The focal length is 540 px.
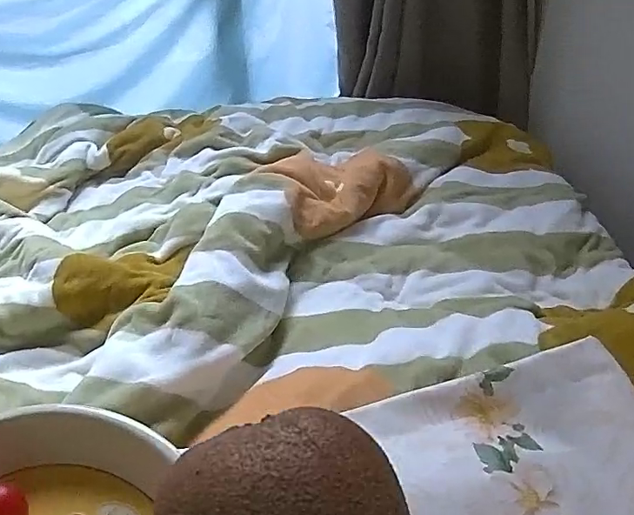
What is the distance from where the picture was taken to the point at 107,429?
224 millimetres

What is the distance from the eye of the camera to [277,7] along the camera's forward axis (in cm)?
126.6

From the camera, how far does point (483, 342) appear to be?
49.0cm

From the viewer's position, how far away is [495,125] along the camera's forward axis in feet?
3.331

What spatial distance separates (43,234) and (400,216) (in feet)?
1.681

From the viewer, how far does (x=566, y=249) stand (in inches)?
26.94

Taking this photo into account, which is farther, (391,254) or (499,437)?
(391,254)

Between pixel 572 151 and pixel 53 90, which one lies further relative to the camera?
pixel 53 90

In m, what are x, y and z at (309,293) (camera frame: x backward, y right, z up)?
(-0.653, -0.010, -0.044)

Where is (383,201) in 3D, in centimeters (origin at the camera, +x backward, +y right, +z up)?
(-78.2, 9.7, 8.4)

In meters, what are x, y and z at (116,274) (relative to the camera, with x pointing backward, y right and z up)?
(-0.605, -0.236, -0.013)

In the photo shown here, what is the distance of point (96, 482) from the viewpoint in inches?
8.84

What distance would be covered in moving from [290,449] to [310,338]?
1.592 feet

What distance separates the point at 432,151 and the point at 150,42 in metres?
0.796

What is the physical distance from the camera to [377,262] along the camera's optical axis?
2.279 ft

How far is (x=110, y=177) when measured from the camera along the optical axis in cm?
93.3

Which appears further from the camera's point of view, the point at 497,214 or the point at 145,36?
the point at 145,36

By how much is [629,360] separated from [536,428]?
0.235 meters

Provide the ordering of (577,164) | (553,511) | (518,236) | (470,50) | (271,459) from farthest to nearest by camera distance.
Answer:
(470,50) > (577,164) > (518,236) > (553,511) > (271,459)

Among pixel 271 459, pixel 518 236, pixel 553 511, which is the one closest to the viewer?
pixel 271 459

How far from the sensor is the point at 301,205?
28.49 inches

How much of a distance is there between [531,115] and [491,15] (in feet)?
0.853

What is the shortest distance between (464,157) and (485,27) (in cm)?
50.4
